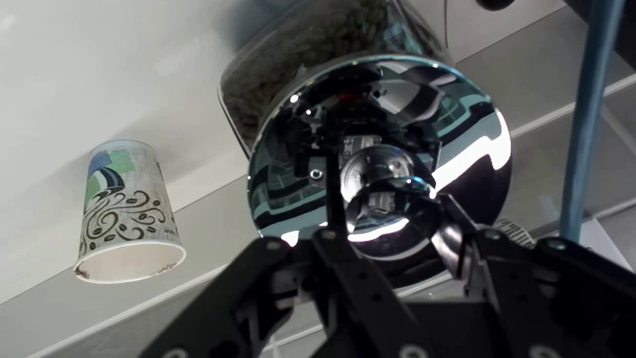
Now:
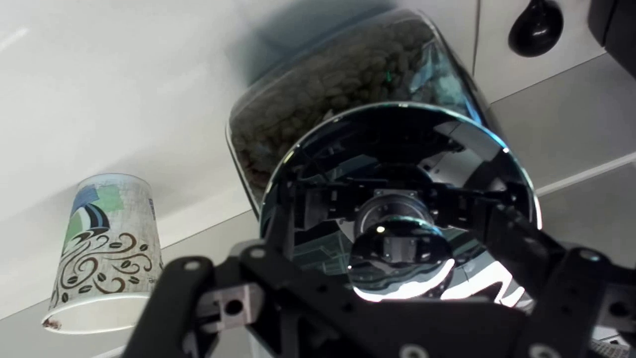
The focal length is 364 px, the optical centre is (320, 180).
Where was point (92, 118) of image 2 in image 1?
[101, 86]
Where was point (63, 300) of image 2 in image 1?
[91, 248]
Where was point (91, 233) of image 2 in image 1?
[109, 192]
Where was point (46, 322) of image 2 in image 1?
[78, 270]
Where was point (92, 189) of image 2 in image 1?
[104, 154]
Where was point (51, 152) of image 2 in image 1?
[66, 121]
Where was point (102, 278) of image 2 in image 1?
[123, 228]
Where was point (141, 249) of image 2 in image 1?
[154, 204]
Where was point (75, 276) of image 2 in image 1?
[99, 228]
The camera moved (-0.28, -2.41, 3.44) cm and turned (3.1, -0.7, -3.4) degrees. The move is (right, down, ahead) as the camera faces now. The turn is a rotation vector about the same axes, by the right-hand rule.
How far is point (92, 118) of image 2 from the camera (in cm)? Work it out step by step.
Same point in image 1: (101, 86)
Lens distortion: small
Without the rotation = (101, 86) rotated by (-3.1, 0.7, 3.4) degrees = (115, 95)
Parallax in x = 115 - 92 = 23 px
Pixels from centre = 115 - 320 = -205 px
Depth = (focal length * move right - pixels from centre * move ahead) / parallax = (364 * (-0.28) - (-205) * 3.44) / 23 = (-101.92 - (-705.2)) / 23 = 603.28 / 23 = 26.2 cm
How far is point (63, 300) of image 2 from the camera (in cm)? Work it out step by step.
Same point in image 1: (91, 248)
Lens distortion: small
Without the rotation = (91, 248) rotated by (-3.1, 0.7, 3.4) degrees = (91, 254)
Parallax in y = 254 - 300 = -46 px
Pixels from centre = 254 - 180 = 74 px
Depth = (focal length * move down - pixels from centre * move ahead) / parallax = (364 * (-2.41) - 74 * 3.44) / (-46) = (-877.24 - 254.56) / (-46) = -1131.8 / (-46) = 24.6 cm
